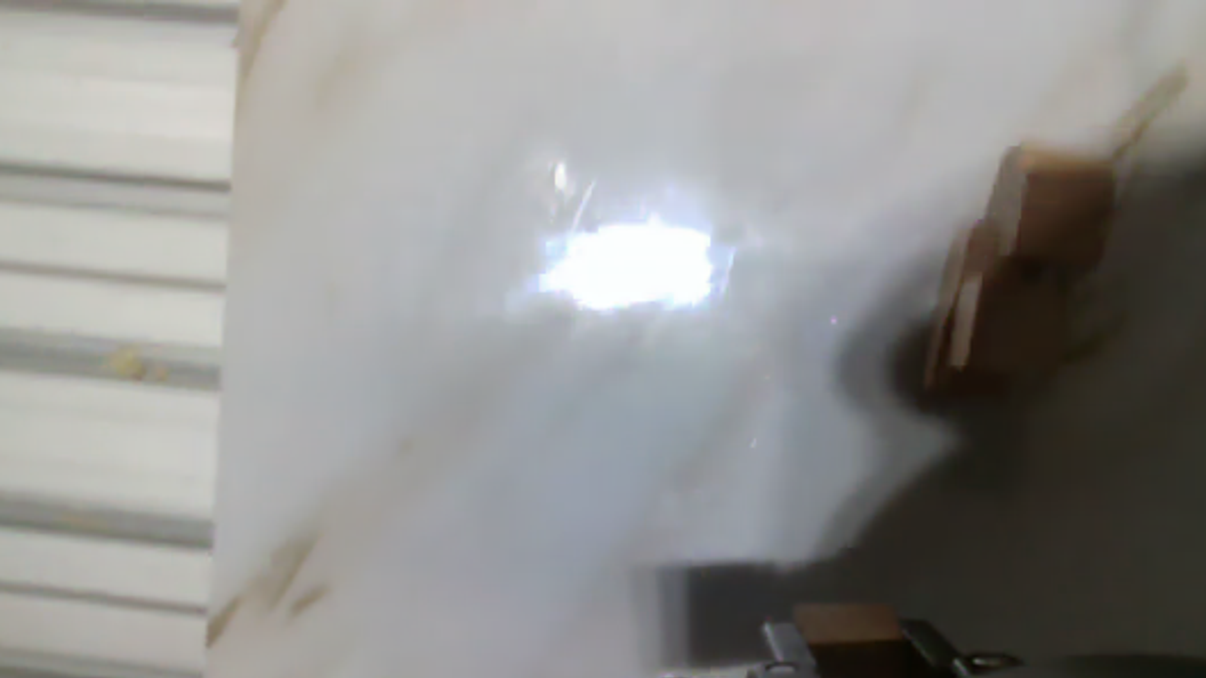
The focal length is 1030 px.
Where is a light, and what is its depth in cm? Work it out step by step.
Pixel: (626, 263)
Opposite edges: (548, 268), (714, 259)
Size in pixels = √((714 − 548)² + (268 − 259)²) = 166 px
Actual size ≈ 4.5 cm
Distance from the camera = focal length × actual size ÷ size in pixels = 1030 × 4.5 ÷ 166 = 27.9 cm
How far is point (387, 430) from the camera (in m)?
0.284
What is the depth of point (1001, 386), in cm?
24.7
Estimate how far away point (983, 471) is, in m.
0.274
